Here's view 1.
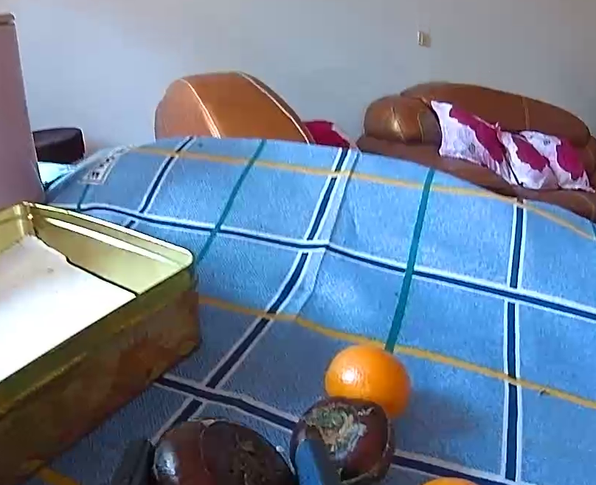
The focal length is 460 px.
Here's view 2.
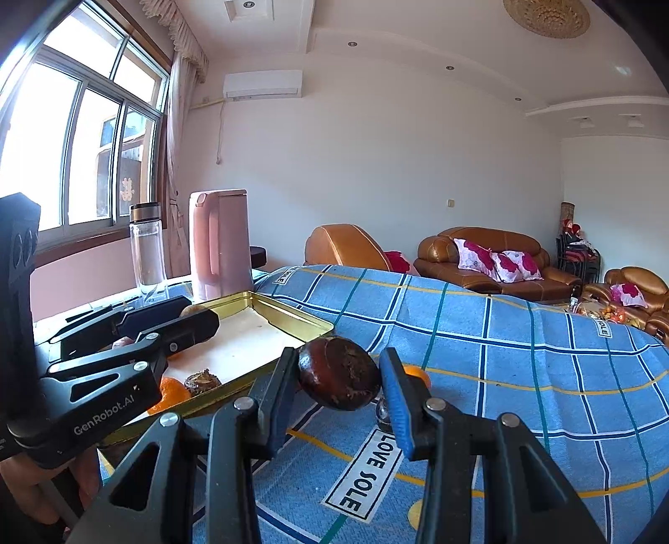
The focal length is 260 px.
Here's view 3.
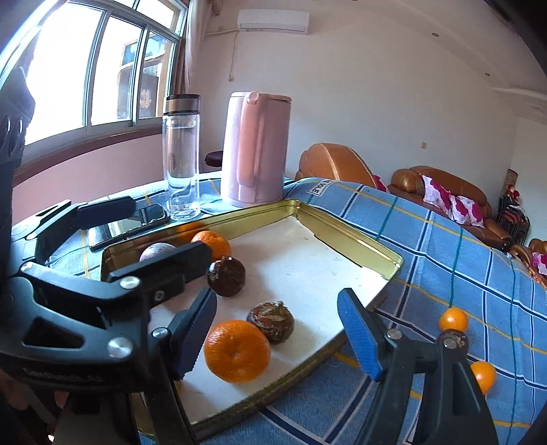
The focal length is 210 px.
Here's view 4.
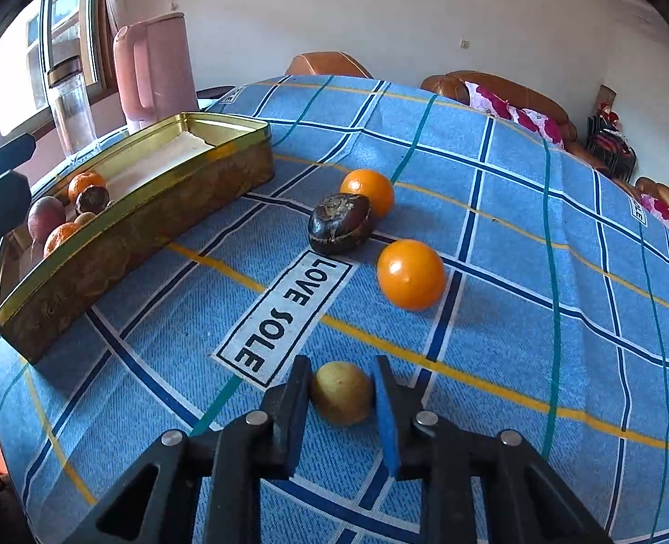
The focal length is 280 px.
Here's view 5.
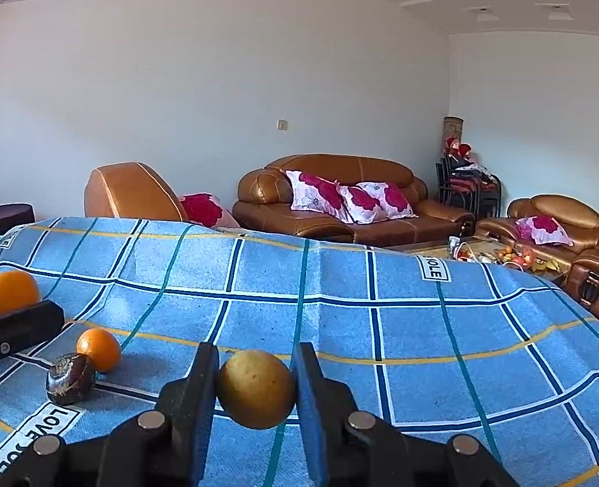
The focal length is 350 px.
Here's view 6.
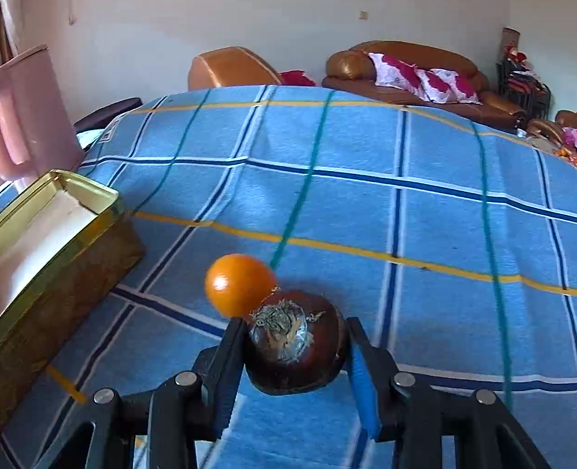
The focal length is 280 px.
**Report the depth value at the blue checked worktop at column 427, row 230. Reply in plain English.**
About 19.2cm.

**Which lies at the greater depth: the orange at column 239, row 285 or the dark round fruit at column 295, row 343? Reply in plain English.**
The orange, I'd say.

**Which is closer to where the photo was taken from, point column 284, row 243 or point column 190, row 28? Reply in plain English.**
Point column 284, row 243 is closer to the camera.

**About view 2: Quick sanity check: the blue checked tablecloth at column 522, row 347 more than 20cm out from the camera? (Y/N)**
Y

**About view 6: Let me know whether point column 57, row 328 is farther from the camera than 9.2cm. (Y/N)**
Y

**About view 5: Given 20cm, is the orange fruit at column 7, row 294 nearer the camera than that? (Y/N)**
Y

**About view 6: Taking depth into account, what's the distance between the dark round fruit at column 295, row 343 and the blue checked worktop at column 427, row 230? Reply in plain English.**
Estimated: 14.6cm.

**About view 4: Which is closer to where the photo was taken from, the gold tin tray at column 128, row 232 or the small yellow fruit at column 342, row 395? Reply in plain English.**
Pretty sure it's the small yellow fruit.

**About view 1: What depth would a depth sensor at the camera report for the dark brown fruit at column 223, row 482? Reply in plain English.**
That's 9.2cm.

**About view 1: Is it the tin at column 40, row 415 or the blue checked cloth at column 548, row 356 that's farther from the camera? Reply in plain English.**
Looks like the blue checked cloth.

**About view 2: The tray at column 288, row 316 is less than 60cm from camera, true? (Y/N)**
Y

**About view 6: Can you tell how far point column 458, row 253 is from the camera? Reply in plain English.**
The camera is 17.6cm from point column 458, row 253.

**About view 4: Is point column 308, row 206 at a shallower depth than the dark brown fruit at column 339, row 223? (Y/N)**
N

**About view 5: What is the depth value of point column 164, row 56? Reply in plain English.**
About 219.9cm.

